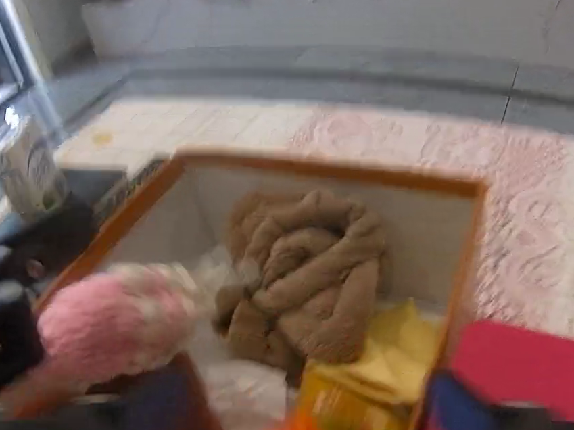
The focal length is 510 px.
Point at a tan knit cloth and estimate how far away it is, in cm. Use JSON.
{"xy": [315, 247], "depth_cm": 28.2}
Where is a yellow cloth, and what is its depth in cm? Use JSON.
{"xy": [397, 357], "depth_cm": 26.9}
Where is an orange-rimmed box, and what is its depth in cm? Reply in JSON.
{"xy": [176, 217], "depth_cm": 34.5}
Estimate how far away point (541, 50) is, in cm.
141.1
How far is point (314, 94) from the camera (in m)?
1.521
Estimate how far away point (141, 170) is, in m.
0.527
